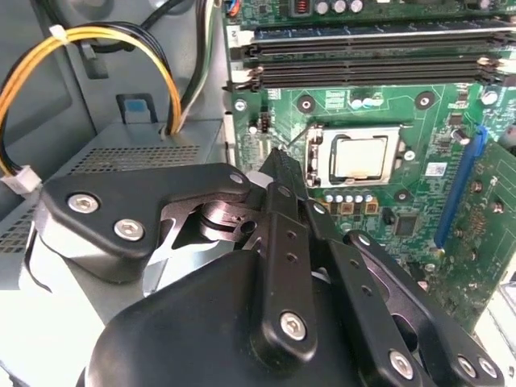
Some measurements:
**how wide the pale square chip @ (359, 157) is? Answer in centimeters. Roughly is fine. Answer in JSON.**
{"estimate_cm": 3}

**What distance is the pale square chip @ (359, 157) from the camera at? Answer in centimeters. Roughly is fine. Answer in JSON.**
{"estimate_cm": 22}

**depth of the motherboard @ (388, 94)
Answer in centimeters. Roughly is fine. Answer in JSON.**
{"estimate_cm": 20}

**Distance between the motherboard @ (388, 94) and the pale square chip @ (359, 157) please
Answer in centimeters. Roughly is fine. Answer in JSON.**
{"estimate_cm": 5}

